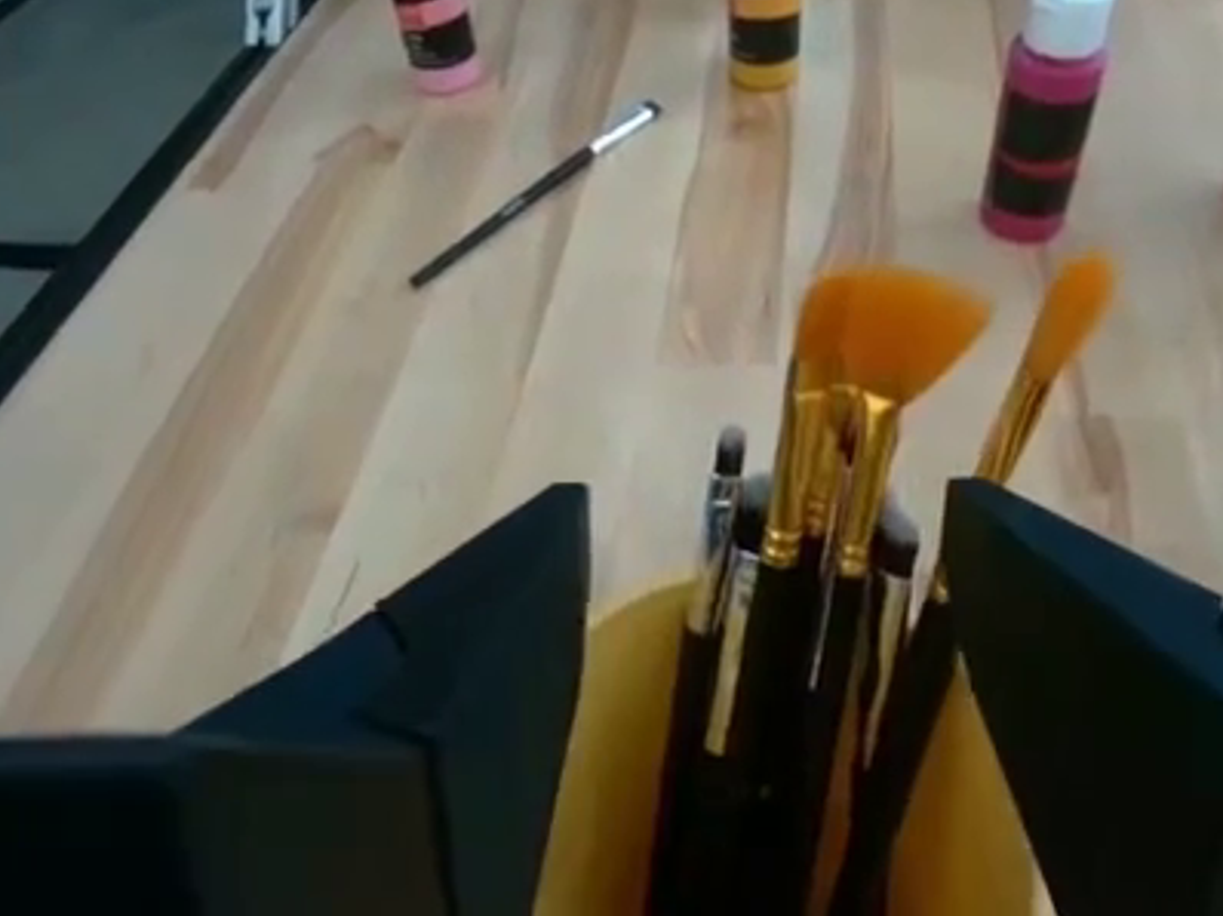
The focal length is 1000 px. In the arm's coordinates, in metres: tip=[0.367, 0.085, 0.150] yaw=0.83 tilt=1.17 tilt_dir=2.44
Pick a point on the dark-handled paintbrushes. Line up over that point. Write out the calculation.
Dark-handled paintbrushes: at (831, 481)
Where the gripper would land: (807, 847)
Gap right in the picture ≈ 0.007 m
Gap up in the picture ≈ 0.029 m
Picture right, in the arm's axes = (cos(yaw), sin(yaw)) = (cos(0.83), sin(0.83)) = (0.675, 0.738)
Picture up, in the arm's axes = (-sin(yaw), cos(yaw)) = (-0.738, 0.675)
Move = gap right * picture right + gap up * picture up = 0.007 * (0.675, 0.738) + 0.029 * (-0.738, 0.675) = (-0.017, 0.025) m
Goal = tip + move = (0.367, 0.085) + (-0.017, 0.025) = (0.350, 0.110) m
Length of the move = sqrt((-0.017)^2 + 0.025^2) = 0.030 m
Lined up before moving (within 0.02 m)? 0.030 >= 0.02, so no
